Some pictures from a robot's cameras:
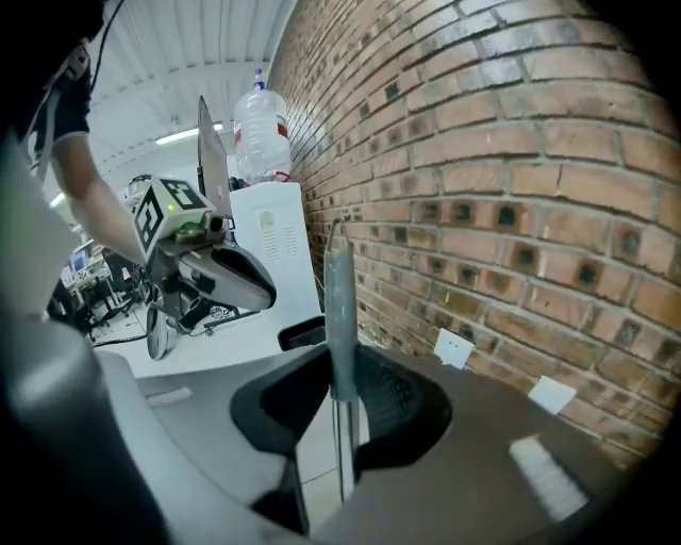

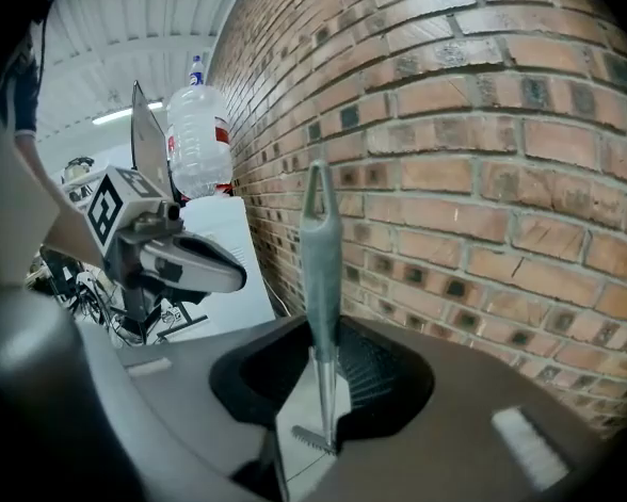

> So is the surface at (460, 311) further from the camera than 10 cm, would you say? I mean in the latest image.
yes
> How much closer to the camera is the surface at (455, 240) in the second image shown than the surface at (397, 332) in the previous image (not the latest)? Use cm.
30.9 cm
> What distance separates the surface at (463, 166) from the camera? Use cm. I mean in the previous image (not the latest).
21.3 cm
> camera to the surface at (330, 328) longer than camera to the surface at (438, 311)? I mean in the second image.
no
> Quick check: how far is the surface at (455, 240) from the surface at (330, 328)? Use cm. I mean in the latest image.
23.1 cm
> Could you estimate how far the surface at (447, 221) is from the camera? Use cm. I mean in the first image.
27.5 cm
